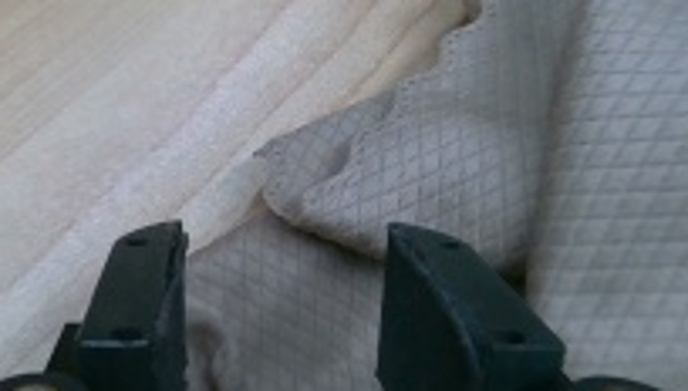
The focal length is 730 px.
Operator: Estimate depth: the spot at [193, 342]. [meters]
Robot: 0.110 meters.
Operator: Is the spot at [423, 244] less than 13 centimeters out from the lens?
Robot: Yes.
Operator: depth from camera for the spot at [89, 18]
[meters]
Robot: 0.142 meters.
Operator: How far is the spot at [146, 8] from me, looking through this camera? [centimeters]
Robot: 14.6 centimeters.
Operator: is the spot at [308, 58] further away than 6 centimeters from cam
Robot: Yes.
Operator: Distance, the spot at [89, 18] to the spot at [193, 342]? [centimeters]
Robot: 7.2 centimeters.
